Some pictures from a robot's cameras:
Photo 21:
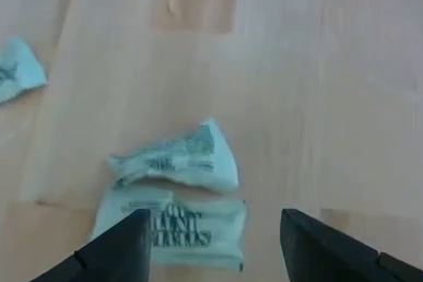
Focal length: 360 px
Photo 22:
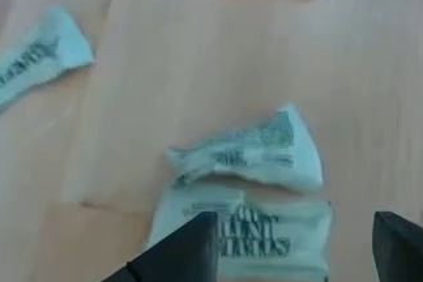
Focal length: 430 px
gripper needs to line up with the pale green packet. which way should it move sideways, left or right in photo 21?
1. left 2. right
1.
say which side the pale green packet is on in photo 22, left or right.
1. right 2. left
2.
